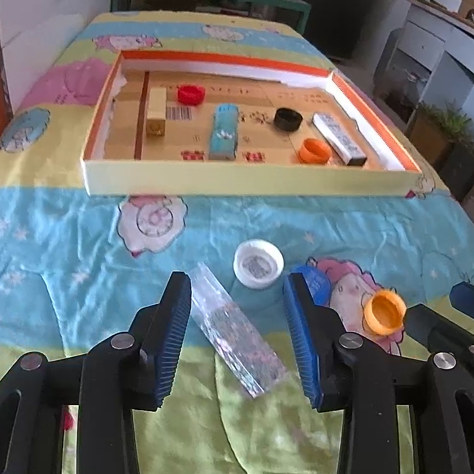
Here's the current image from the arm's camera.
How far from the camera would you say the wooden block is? 0.275 metres
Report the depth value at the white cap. 0.197 metres
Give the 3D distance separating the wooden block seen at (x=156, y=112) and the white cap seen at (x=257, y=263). 0.168 metres
